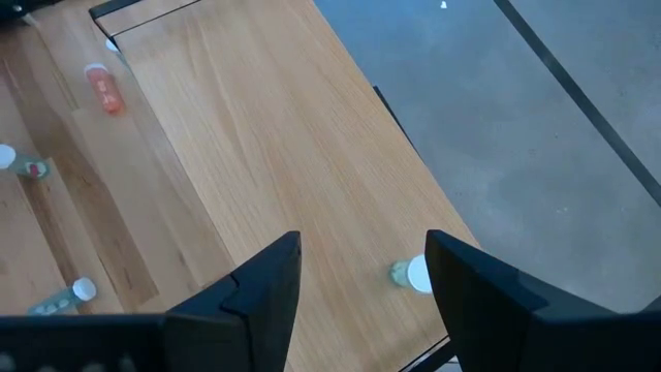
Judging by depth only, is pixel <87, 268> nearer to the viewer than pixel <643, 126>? yes
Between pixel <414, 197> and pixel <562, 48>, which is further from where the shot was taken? pixel <562, 48>
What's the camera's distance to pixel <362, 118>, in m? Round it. 0.33
